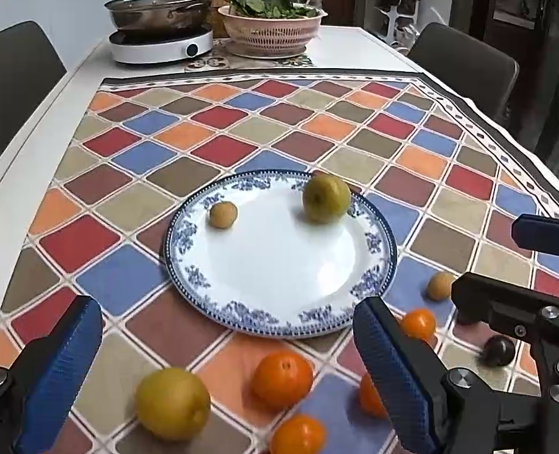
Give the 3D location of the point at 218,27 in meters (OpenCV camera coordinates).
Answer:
(-0.139, -0.487, 0.833)

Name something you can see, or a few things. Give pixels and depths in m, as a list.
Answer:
- blue-rimmed plate (276, 269): 0.341 m
- small brown fruit (223, 215): 0.366 m
- green-yellow pear (326, 199): 0.368 m
- largest (282, 378): 0.234 m
- checkered tablecloth (294, 127): 0.555 m

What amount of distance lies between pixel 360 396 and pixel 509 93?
29.16 inches

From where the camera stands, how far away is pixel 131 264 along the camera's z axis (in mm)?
335

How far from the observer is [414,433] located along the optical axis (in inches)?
2.94

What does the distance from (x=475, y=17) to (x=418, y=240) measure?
1911 mm

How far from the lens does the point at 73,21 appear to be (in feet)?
5.077

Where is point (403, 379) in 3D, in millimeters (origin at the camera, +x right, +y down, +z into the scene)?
(31, 37, 85)

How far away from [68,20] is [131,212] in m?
1.798

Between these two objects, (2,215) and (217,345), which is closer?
(217,345)

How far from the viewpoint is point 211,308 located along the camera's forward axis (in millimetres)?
292

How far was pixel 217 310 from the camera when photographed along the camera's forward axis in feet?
0.958

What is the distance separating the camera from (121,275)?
0.323m

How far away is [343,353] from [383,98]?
533mm

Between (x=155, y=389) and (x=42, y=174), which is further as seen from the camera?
(x=42, y=174)

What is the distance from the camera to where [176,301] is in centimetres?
30.9

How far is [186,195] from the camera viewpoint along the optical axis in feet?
1.372

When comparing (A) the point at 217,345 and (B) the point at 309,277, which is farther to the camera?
(B) the point at 309,277
